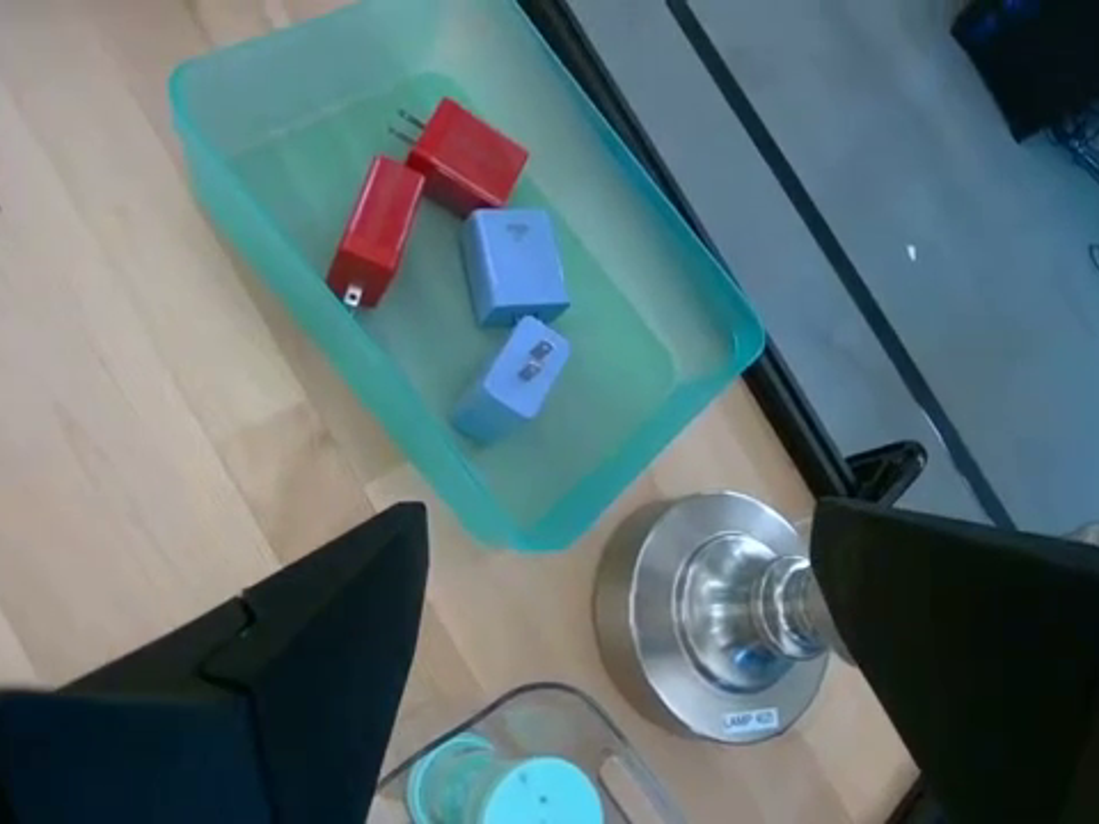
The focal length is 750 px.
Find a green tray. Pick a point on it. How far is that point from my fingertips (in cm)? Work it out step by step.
Where the fingertips would meet: pixel (632, 534), depth ≈ 10.9 cm
Green tray: pixel (291, 115), depth ≈ 37.2 cm
Ahead = object depth - fingertip depth = 37.2 - 10.9 = 26.3 cm
Right of the fingertips ≈ -14.6 cm
Down from the fingertips ≈ -16.6 cm
Distance = √(ahead² + right² + down²) = √(26.3² + (-14.6)² + (-16.6)²) = 34.4 cm
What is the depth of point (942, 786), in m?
0.08
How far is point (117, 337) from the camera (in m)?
0.32
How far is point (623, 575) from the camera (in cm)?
36.8
